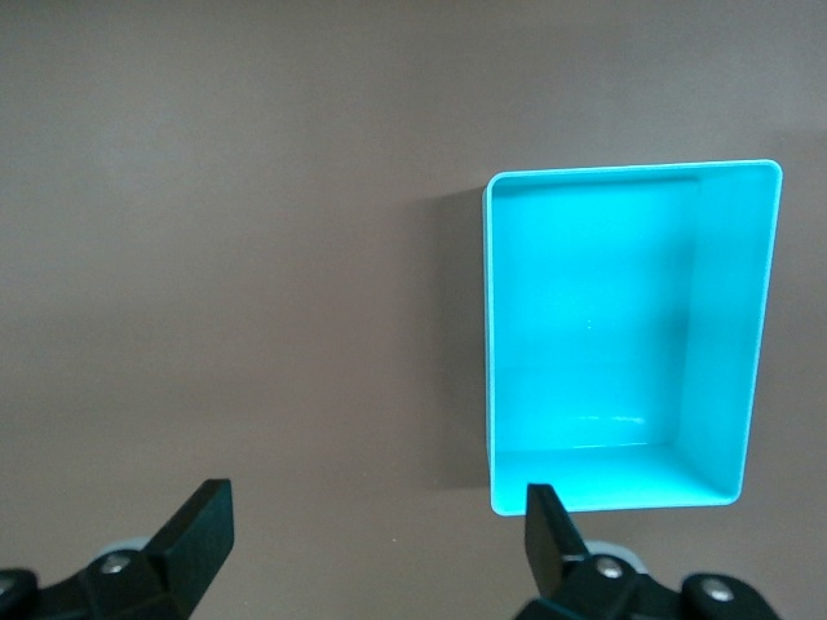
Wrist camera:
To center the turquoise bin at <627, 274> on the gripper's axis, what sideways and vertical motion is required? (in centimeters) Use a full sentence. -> The in-plane displacement from the gripper axis to the turquoise bin at <627, 274> amounts to 23.6 centimeters to the right and 5.7 centimeters up.
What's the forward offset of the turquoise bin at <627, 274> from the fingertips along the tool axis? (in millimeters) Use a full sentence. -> The forward distance from the fingertips along the gripper's axis to the turquoise bin at <627, 274> is 367 millimeters.
